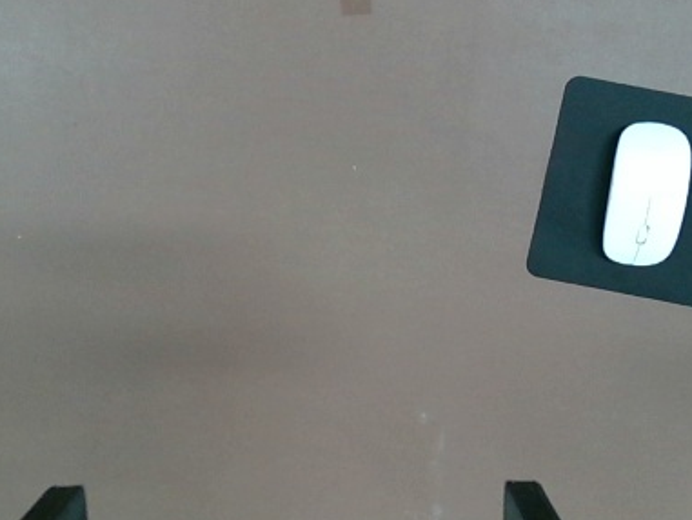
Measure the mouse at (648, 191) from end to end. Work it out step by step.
Real span ~ 11.3 cm
Edges: (636, 266), (660, 123)
Span in the image = sqrt((660 - 636)**2 + (266 - 123)**2) = 145 px
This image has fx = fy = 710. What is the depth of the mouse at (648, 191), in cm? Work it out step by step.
Distance = focal length * real span / span in the image = 710 * 11.3 / 145 = 55.3 cm
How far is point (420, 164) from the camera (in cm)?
57.0
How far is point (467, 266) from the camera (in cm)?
57.9
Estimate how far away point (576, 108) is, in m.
0.556
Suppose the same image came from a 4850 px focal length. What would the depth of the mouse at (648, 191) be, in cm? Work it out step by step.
Distance = focal length * real span / span in the image = 4850 * 11.3 / 145 = 378.0 cm
